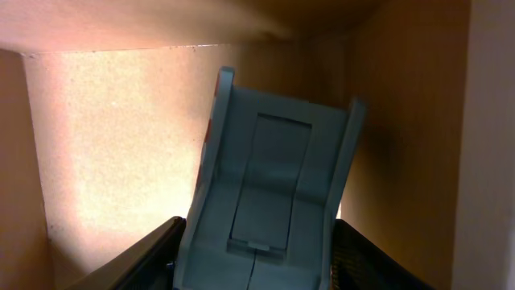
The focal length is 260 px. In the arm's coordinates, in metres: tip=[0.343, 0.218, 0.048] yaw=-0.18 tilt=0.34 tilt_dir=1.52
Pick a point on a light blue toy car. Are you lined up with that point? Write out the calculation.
Light blue toy car: pixel (269, 185)
Where the gripper would land: (254, 239)
Error right in the image: about 0.005 m
Error up in the image: about 0.022 m
Image right, in the arm's axes = (cos(yaw), sin(yaw)) = (cos(-0.18), sin(-0.18)) = (0.984, -0.179)
Image up, in the arm's axes = (-sin(yaw), cos(yaw)) = (0.179, 0.984)
Move = error right * image right + error up * image up = 0.005 * (0.984, -0.179) + 0.022 * (0.179, 0.984) = (0.009, 0.021) m
New position = tip + move = (0.343, 0.218) + (0.009, 0.021) = (0.352, 0.239) m
Distance to move = sqrt(0.009^2 + 0.021^2) = 0.023 m
Lined up (within 0.02 m)? 0.023 >= 0.02, so no
